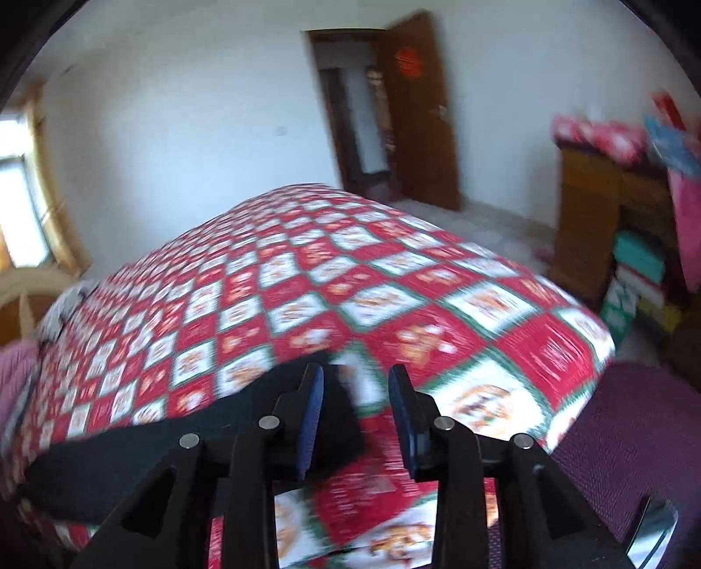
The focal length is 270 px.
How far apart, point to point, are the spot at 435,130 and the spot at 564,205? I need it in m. 1.56 meters
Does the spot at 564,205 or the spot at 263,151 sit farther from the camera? the spot at 263,151
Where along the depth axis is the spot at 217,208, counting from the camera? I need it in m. 2.12 meters
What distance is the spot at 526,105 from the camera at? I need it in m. 1.19 meters
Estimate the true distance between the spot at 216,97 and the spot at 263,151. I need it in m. 0.73 meters
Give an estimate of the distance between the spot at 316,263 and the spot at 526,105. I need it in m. 1.91 meters
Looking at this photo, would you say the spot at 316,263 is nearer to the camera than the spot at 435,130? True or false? true
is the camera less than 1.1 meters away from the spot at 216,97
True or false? false
